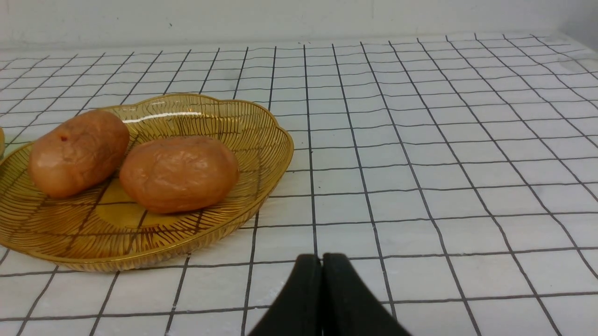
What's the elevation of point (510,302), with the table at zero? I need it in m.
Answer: Its height is 0.000 m.
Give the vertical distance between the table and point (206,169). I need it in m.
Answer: Its height is 0.052 m.
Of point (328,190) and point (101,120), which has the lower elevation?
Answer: It's point (328,190).
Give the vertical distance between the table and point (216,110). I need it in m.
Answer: Its height is 0.031 m.
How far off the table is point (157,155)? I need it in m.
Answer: Its height is 0.062 m.
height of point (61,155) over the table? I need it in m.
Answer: It's 0.052 m up.
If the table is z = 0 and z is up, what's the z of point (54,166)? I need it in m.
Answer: Its height is 0.046 m.
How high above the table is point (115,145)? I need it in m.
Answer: Its height is 0.039 m.
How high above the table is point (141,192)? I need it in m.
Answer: Its height is 0.040 m.
